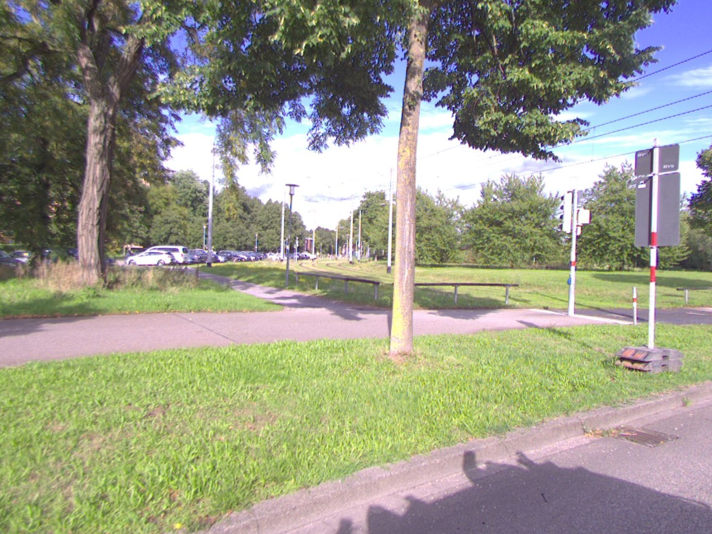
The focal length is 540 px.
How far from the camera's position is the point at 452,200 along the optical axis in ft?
189

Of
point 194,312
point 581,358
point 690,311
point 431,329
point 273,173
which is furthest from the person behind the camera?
point 690,311

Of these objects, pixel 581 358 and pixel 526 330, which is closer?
pixel 581 358

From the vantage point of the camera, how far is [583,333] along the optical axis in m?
10.4

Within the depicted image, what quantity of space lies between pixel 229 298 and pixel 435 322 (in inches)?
204

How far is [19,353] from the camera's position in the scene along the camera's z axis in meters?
6.96

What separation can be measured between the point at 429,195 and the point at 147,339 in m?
49.7

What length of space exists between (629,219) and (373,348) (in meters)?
47.0

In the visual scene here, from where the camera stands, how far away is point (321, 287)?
20979mm

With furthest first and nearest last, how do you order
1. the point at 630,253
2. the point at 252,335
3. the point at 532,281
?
the point at 630,253 > the point at 532,281 > the point at 252,335

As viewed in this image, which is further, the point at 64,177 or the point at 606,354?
the point at 64,177

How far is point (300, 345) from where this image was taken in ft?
25.4

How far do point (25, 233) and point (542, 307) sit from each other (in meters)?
20.3

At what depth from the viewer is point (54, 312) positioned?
10.2m

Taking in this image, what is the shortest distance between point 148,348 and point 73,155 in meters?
13.0

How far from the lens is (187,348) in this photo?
7174 mm

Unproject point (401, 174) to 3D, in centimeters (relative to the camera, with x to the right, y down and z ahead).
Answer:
(59, -117, 702)

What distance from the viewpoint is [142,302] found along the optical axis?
11.5 meters

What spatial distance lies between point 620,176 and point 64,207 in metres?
47.0

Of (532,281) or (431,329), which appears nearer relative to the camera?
(431,329)

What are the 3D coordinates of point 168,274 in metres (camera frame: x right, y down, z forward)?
(-5.83, 0.23, 16.65)

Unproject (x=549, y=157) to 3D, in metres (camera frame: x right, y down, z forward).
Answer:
(2.78, -1.52, 7.73)

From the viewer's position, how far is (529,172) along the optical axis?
54223 millimetres
